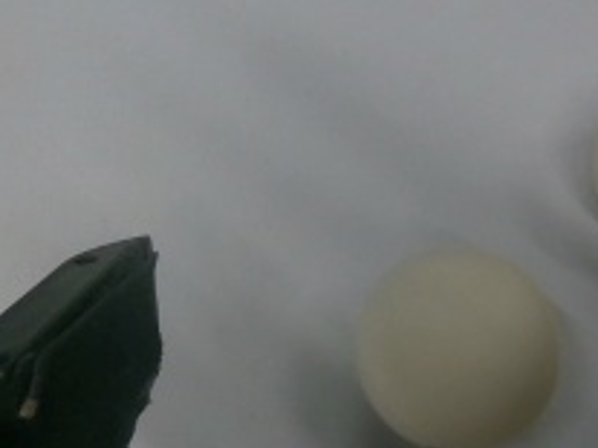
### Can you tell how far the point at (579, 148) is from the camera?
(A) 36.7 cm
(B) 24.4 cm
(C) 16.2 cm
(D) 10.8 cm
C

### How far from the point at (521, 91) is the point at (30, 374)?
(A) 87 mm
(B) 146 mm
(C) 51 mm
B

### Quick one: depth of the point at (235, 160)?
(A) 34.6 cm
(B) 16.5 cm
B

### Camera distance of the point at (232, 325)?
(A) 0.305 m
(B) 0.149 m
B

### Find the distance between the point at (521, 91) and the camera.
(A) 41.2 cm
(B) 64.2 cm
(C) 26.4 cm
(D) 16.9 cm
D

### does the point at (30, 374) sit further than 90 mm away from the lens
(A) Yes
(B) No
B

